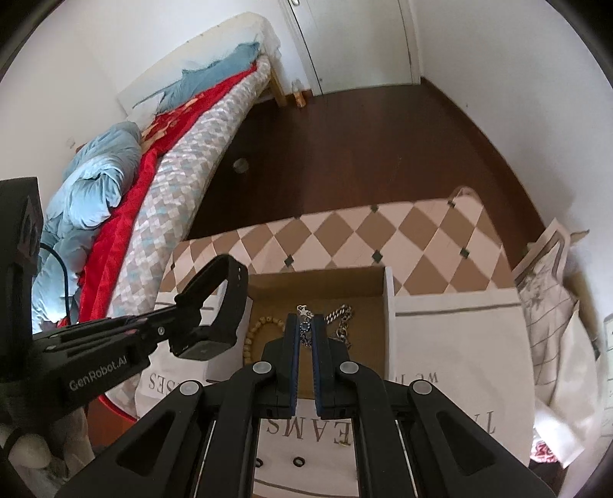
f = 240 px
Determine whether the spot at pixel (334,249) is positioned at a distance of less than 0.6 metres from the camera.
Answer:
yes
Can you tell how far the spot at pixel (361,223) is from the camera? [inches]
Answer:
I'd say 12.8 inches.
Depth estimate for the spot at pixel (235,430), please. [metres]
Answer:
Roughly 0.046 metres.
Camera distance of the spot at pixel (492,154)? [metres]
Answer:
0.815 metres or so.
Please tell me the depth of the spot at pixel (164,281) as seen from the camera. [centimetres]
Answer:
Around 39.4 centimetres.
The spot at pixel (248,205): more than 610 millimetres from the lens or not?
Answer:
yes
